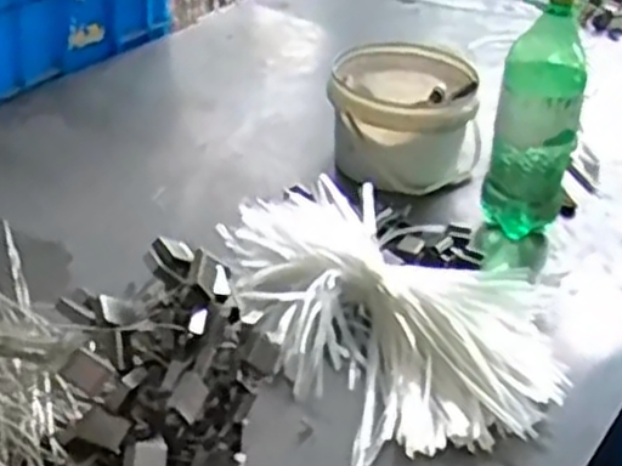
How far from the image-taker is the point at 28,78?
58.89 inches

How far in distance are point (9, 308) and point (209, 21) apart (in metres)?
1.049

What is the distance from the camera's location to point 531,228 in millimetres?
1201

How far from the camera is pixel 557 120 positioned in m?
1.078

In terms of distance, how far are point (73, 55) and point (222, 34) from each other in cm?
36.6

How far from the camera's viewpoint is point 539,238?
3.936 ft

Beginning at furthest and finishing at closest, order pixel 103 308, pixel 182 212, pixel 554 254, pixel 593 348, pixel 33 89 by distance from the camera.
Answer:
pixel 33 89
pixel 182 212
pixel 554 254
pixel 593 348
pixel 103 308

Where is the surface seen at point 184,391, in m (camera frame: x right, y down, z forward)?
(-0.099, 0.124, 0.709)

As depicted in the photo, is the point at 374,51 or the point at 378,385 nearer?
the point at 378,385

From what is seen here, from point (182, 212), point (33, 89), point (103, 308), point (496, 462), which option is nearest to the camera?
point (103, 308)

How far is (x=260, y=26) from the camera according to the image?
5.932 feet

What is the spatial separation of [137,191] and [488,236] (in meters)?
0.528

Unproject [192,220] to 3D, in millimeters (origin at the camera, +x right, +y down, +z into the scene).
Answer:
(-168, -18, 1290)

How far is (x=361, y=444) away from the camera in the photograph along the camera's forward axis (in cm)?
85.7

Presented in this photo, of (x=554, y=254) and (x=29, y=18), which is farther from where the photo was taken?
(x=29, y=18)

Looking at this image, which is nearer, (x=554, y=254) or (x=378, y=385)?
(x=378, y=385)

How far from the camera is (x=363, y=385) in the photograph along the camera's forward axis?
3.017 feet

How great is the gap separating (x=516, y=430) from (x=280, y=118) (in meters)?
0.768

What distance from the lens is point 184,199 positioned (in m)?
1.348

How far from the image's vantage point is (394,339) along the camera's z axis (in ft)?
3.113

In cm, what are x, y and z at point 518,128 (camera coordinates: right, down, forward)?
(26.2, -13.3, 111.8)

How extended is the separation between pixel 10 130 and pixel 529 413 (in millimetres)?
884

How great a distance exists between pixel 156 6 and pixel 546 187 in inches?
34.97
